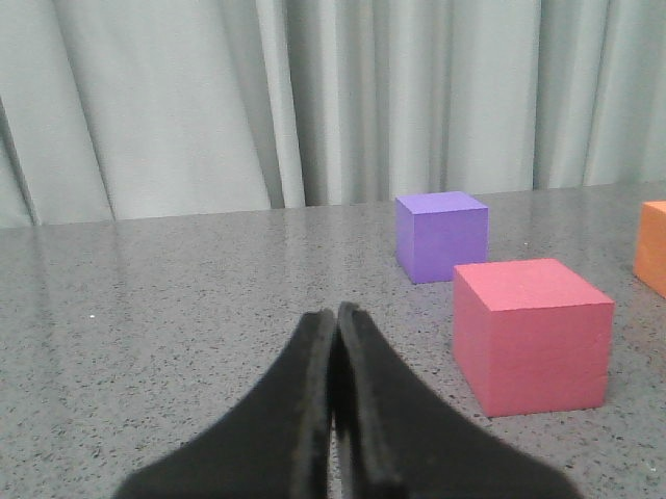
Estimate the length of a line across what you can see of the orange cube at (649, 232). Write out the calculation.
Actual size ≈ 6.3 cm
Endpoints: (649, 202), (649, 286)
Apparent size = 286 - 202 = 84 px
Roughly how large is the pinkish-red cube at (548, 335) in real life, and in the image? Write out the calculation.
Actual size ≈ 8.2 cm
Endpoints: (454, 342), (611, 331)
Apparent size = √((611 - 454)² + (342 - 331)²) = 157 px
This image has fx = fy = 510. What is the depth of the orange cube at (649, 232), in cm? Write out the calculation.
Distance from the camera = focal length × actual size / apparent size = 510 × 6.3 / 84 = 38.2 cm
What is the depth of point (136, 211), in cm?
65.2
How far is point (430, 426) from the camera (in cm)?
6.6
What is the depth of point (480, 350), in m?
0.258
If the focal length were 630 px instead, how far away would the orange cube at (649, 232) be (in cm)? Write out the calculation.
Distance from the camera = focal length × actual size / apparent size = 630 × 6.3 / 84 = 47.2 cm
